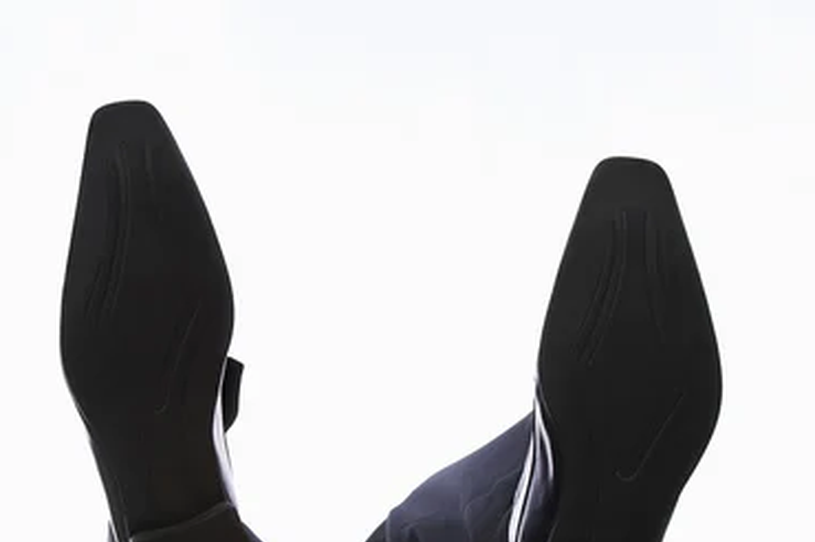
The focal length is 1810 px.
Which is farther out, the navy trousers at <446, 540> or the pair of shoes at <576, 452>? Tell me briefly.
Probably the navy trousers.
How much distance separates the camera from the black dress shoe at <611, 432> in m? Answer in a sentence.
It's roughly 0.960 m from the lens.
